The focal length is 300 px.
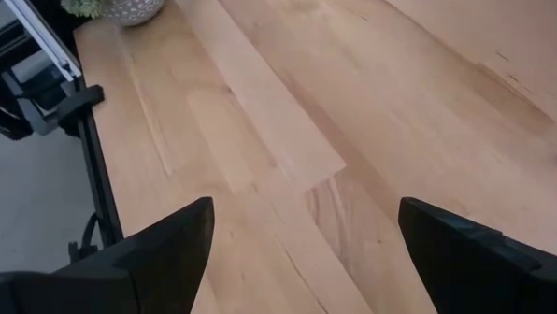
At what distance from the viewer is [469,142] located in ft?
0.736

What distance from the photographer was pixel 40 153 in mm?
1570

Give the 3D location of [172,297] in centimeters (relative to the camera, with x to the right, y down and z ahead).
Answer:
(-2.6, 3.5, 7.5)

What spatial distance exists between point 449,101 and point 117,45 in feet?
1.300

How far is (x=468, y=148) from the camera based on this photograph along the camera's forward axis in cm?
22.3

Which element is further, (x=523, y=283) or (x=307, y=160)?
(x=307, y=160)

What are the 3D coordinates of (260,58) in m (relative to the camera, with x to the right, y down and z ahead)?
(-0.019, -0.104, 0.320)

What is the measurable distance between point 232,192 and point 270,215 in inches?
1.62

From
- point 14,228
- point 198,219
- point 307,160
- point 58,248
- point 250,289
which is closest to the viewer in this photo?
point 198,219

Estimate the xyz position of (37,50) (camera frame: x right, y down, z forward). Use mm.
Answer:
(-347, -153, 438)

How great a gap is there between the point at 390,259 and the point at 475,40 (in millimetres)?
206

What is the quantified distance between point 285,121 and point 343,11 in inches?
5.67

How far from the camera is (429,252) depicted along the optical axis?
88 millimetres

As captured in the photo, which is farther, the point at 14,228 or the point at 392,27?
the point at 14,228

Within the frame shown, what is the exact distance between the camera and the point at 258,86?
0.303 m

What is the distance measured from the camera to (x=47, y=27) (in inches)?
14.82

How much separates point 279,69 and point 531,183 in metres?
0.226

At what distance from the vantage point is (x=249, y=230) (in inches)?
9.39

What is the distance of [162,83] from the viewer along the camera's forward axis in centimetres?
34.2

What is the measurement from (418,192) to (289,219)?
0.097 metres

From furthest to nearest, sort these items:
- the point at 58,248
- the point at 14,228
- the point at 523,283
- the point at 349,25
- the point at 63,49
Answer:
the point at 14,228
the point at 58,248
the point at 63,49
the point at 349,25
the point at 523,283

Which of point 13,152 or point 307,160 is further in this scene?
point 13,152

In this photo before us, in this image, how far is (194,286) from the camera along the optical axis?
0.089 meters
